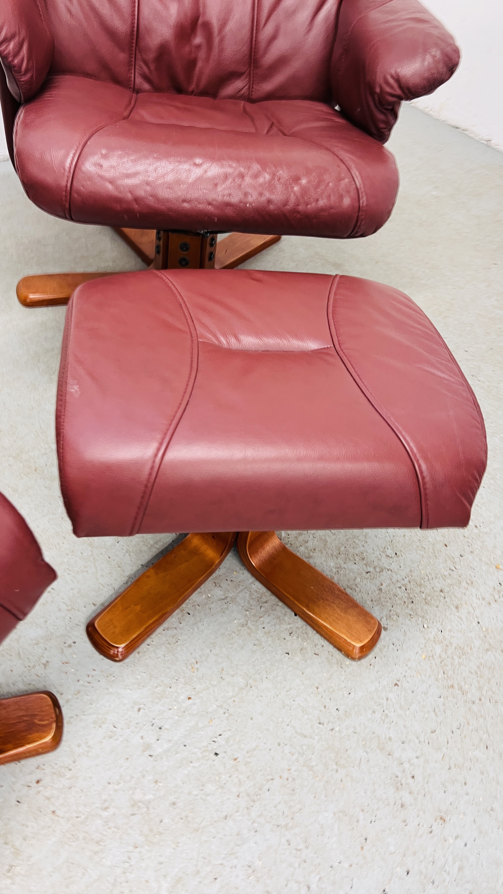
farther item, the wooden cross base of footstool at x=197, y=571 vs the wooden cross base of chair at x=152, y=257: the wooden cross base of chair
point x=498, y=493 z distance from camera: 132 centimeters
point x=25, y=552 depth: 80 centimeters
